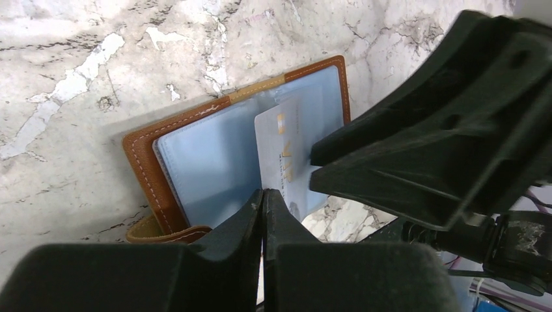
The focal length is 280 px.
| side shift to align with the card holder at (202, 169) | Left by 3.1 cm |
